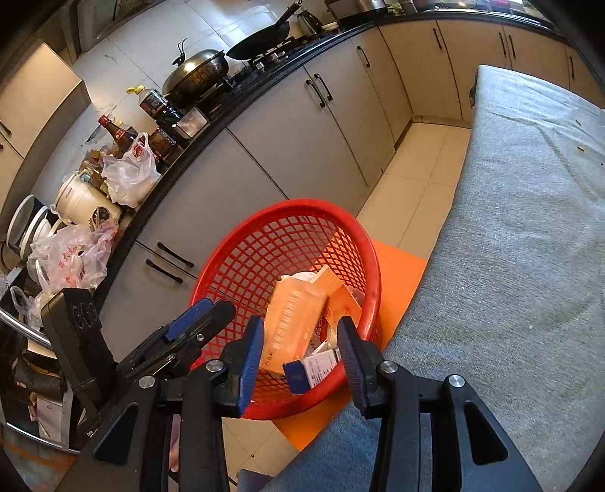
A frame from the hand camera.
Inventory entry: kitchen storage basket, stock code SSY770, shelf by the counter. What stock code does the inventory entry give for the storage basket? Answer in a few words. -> SSY770
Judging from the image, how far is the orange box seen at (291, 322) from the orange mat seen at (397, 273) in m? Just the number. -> 0.174
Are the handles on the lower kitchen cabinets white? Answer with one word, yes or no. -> No
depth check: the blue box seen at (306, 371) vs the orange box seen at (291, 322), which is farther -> orange box
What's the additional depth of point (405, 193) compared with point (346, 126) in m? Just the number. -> 0.187
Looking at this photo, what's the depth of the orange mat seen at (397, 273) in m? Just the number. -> 0.316
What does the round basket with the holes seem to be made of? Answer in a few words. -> Red plastic
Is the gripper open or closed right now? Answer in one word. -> Open
